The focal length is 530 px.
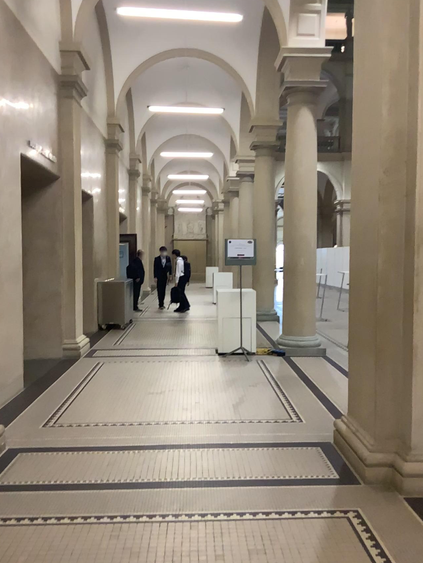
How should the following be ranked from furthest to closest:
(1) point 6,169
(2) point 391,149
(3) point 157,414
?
(3) point 157,414
(1) point 6,169
(2) point 391,149

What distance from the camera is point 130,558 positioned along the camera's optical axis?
2.73 m

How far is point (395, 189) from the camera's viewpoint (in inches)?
140

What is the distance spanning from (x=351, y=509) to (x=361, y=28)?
3.21 m

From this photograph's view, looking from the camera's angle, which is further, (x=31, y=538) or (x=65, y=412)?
(x=65, y=412)

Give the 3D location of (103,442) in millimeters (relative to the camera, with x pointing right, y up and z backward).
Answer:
(-885, -1315, -4340)

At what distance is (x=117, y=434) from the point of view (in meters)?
4.49

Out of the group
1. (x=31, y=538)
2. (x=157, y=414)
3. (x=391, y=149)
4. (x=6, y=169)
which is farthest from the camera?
(x=157, y=414)

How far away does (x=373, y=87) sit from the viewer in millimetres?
3602

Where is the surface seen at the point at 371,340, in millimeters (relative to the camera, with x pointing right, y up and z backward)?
(1130, -419, -3721)

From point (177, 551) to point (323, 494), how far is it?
43.6 inches

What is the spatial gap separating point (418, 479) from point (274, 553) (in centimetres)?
122

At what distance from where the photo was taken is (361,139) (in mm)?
3658

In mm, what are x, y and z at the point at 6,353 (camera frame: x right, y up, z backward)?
(-1750, -611, -4534)

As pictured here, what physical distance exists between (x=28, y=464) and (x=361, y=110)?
3.49 meters

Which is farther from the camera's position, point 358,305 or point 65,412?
point 65,412

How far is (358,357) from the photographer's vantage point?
374 centimetres

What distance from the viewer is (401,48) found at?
3492 millimetres

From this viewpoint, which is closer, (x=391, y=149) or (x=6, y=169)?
(x=391, y=149)

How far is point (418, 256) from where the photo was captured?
11.4 ft

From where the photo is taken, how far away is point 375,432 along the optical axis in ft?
12.1

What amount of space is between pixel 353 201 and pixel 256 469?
6.76 ft

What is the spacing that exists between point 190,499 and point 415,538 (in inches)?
52.9
